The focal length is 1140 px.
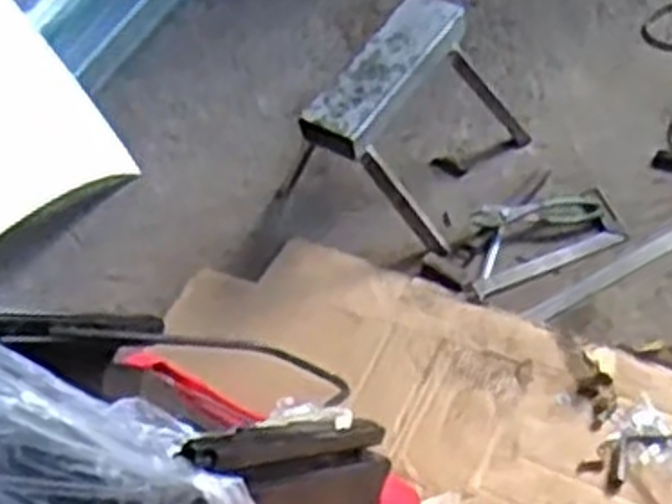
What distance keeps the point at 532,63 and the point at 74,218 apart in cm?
86.6

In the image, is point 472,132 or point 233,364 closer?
point 233,364

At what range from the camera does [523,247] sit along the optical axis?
1748mm

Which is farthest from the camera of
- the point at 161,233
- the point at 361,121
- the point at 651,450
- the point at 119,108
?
the point at 119,108

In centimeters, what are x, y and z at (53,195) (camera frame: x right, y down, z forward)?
(-47.0, -9.4, 193.5)

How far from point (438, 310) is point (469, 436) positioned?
0.225 m

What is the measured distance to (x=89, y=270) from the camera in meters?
1.916

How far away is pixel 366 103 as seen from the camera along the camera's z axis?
171.0cm

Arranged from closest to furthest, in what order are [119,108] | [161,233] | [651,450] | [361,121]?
[651,450]
[361,121]
[161,233]
[119,108]

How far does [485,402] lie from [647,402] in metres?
0.220

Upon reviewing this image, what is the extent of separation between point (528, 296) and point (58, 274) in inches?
30.84

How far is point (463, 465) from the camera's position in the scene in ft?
4.992

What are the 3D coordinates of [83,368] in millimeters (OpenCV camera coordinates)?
(-334, 154, 1540)

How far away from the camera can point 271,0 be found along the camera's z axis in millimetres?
2277

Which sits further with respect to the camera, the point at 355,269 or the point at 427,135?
the point at 427,135

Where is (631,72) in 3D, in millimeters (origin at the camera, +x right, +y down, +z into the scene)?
(532, -323, 2032)

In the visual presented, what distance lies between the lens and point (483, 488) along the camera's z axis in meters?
1.492

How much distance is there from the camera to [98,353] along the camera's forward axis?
1.526m

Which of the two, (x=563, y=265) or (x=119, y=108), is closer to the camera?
(x=563, y=265)

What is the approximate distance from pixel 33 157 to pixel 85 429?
2.931ft

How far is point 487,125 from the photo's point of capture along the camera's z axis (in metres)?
1.948

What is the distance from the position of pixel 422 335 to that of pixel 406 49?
1.460ft

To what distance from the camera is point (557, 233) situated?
5.741 ft
